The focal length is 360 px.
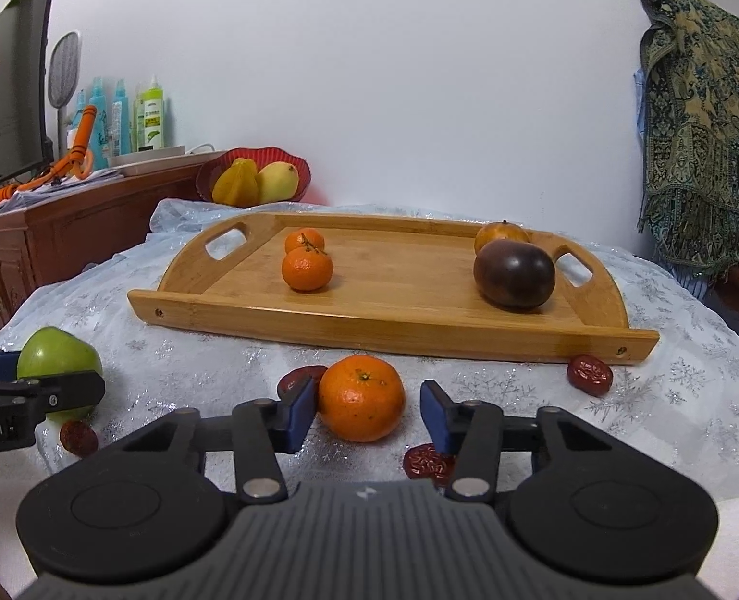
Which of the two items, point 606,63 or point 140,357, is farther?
point 606,63

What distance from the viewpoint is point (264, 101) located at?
696 millimetres

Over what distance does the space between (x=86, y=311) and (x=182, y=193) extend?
388mm

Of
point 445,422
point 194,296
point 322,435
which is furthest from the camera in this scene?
point 194,296

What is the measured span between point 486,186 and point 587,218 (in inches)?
9.36

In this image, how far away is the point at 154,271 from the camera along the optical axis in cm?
34.6

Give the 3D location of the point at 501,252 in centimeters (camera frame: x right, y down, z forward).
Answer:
(9.5, -3.4, 24.5)

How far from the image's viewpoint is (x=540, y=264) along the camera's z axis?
23.3 cm

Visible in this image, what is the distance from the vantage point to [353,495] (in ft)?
0.182

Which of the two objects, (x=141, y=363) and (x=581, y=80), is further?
(x=581, y=80)

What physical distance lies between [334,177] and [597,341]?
25.99 inches

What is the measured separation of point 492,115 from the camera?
61.8 centimetres

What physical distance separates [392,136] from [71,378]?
0.694 metres

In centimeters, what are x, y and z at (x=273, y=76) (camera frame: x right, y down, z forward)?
(-21.3, -49.8, 66.6)

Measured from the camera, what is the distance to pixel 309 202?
2.537ft

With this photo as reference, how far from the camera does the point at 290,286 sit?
27.1 centimetres

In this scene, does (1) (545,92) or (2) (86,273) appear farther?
(1) (545,92)

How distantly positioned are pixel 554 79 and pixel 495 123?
0.552ft

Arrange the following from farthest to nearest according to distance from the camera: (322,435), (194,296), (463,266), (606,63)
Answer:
(606,63), (463,266), (194,296), (322,435)

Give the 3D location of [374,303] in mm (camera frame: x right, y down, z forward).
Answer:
(3, 2, 261)

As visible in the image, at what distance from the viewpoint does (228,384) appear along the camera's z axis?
0.193 meters

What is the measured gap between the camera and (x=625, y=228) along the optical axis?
0.636 m

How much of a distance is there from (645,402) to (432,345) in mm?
146
